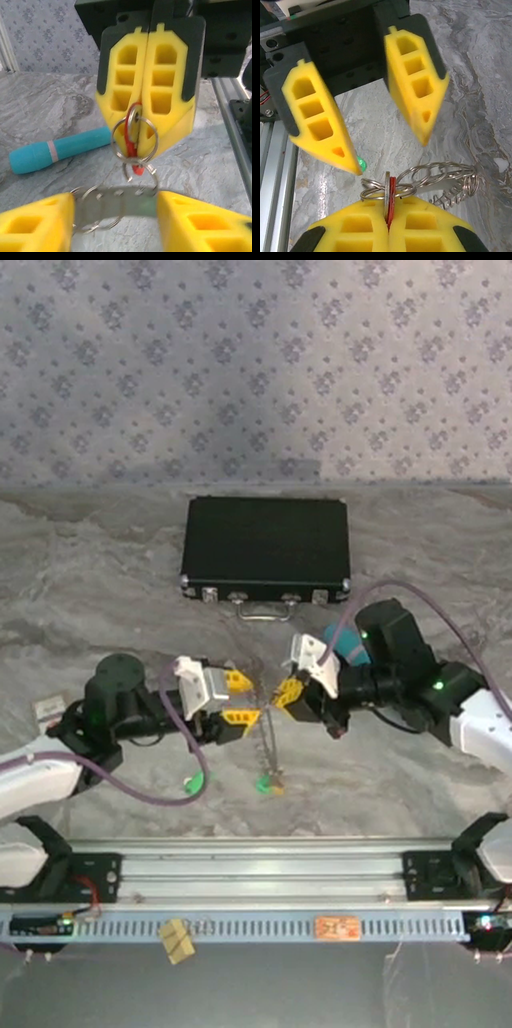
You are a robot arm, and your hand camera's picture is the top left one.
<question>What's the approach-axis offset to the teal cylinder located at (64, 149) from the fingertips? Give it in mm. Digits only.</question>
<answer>219</answer>
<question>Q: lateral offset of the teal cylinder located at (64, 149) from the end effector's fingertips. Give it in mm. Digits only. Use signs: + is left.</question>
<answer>81</answer>
